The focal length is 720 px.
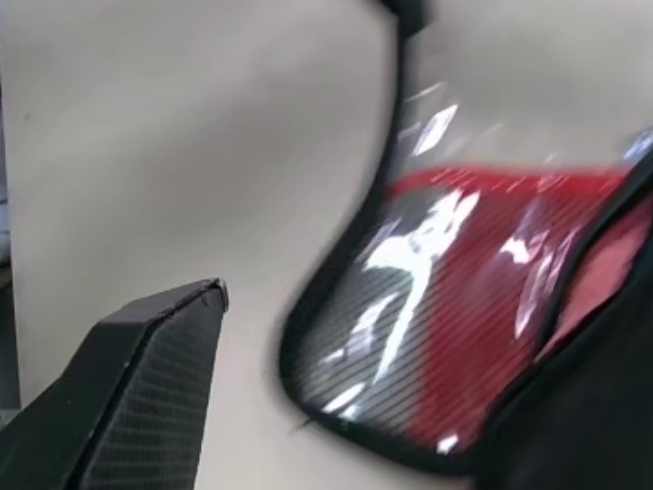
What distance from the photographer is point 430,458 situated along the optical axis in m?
0.268

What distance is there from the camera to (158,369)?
0.262 feet

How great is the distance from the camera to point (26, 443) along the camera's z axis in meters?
0.066

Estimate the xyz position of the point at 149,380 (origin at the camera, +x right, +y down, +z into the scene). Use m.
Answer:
(-0.019, 0.014, 0.077)

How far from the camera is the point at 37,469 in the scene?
0.207ft

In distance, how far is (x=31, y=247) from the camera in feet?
1.170

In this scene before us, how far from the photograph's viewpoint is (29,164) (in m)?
0.397

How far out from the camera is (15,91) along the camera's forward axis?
1.448ft

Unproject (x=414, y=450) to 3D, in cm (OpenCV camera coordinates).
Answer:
(3.4, 7.8, 27.0)

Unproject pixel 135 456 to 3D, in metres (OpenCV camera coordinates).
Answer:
(-0.019, 0.021, 0.072)

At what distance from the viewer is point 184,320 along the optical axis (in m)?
0.089

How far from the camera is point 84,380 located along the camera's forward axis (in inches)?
2.87
